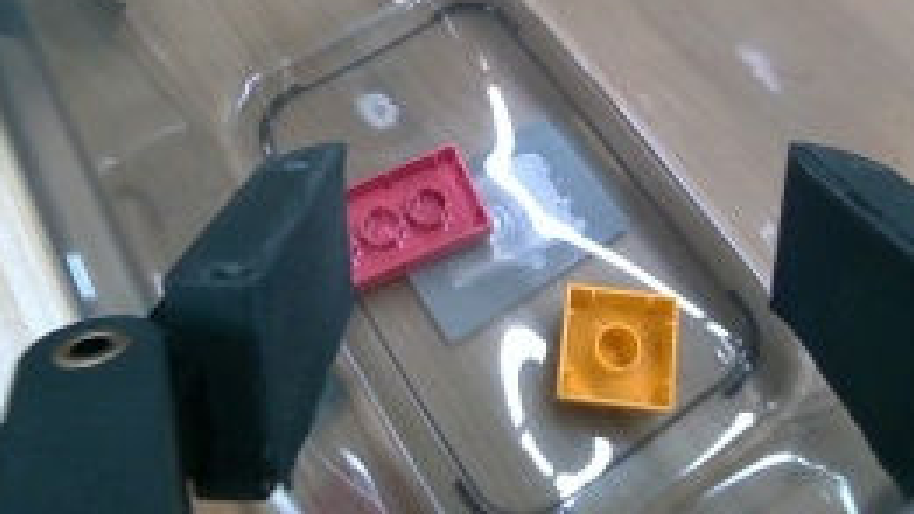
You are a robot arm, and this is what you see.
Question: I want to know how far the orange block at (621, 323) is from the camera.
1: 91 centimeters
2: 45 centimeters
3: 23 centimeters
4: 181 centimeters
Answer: 3

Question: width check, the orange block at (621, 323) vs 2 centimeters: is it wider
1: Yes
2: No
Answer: 1

